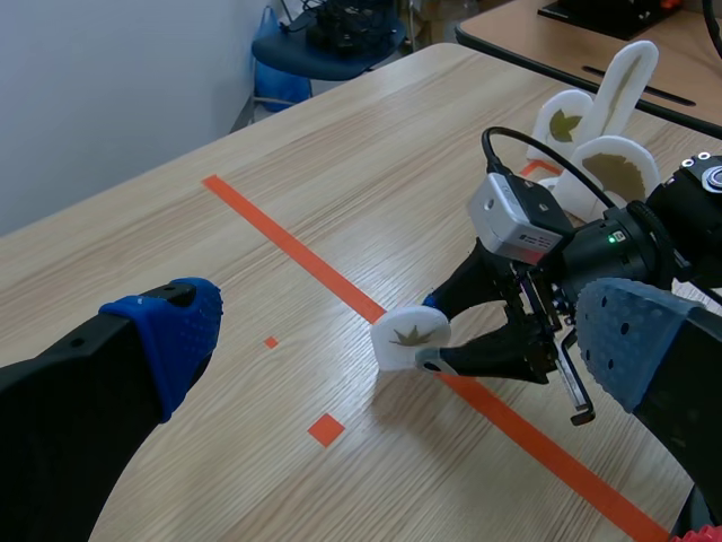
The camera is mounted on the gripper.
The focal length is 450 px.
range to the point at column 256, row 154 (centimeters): 55.8
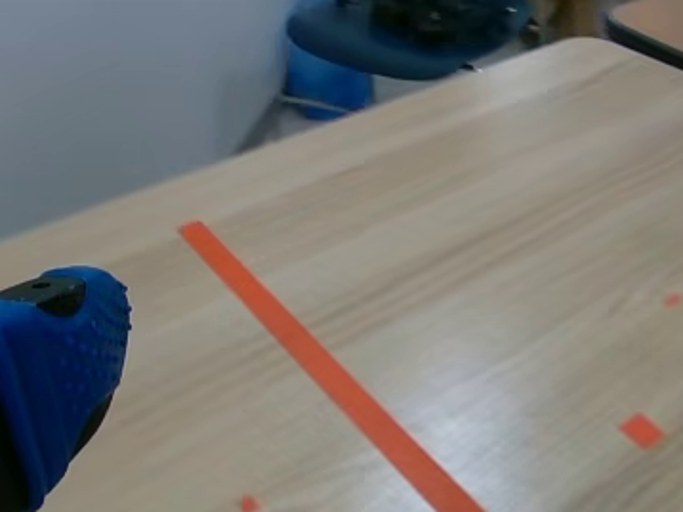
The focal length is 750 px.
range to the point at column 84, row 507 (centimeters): 37.9
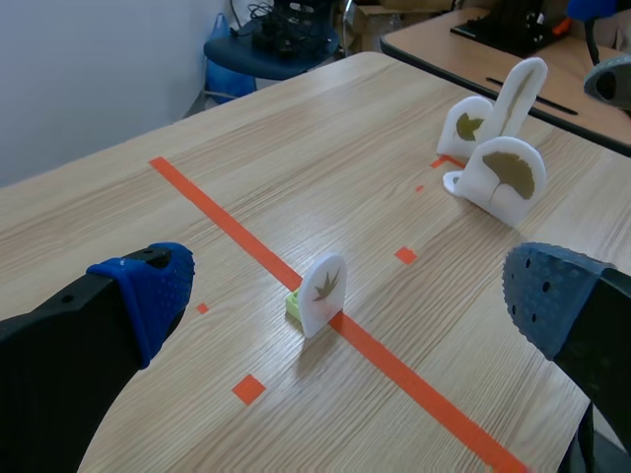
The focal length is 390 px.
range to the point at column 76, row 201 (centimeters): 44.6
